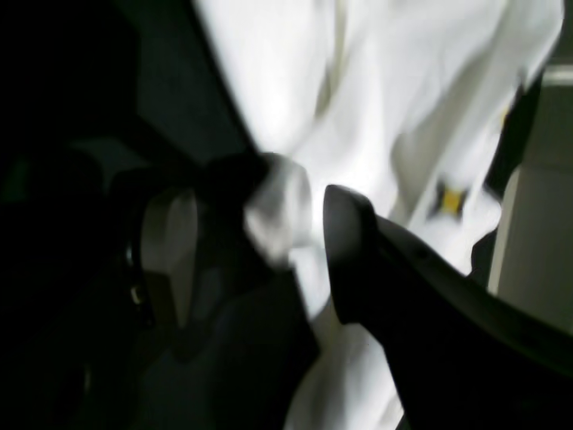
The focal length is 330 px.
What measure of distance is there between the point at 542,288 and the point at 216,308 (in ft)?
1.923

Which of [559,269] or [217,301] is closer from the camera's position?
[217,301]

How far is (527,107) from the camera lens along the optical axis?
1.441 feet

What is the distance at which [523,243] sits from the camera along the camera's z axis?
531 millimetres

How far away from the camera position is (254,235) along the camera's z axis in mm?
125

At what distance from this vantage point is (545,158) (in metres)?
0.482

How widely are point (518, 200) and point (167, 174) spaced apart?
56.6 cm

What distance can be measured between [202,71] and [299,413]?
0.601 ft

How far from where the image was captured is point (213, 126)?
4.02 inches

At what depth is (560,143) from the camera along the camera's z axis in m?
0.466

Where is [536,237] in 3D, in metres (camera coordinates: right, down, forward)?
(0.366, 0.033, 0.517)

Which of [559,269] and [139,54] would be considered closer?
[139,54]

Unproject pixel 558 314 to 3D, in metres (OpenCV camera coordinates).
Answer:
(0.407, 0.150, 0.529)

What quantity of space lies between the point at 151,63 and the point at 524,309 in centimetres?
66.0

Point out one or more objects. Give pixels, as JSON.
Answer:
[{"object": "shirt", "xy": [379, 107]}]

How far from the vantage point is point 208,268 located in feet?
0.413

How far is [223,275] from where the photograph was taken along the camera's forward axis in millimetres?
127

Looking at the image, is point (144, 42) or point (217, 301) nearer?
point (144, 42)
